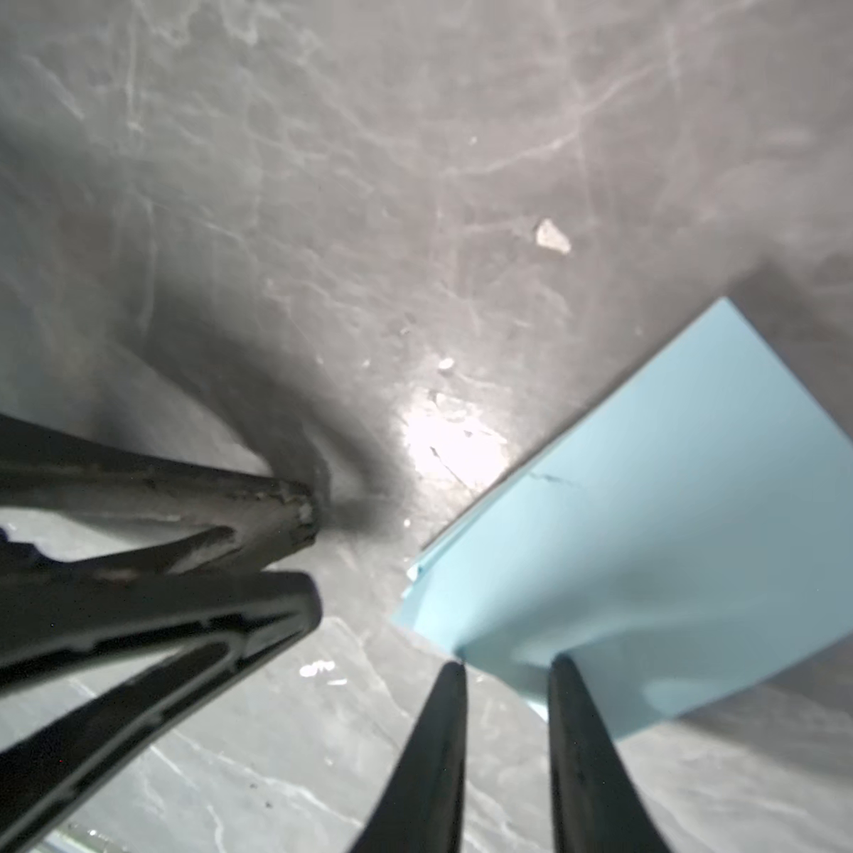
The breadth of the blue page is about 7.6 cm.
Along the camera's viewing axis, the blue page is 8.3 cm out.
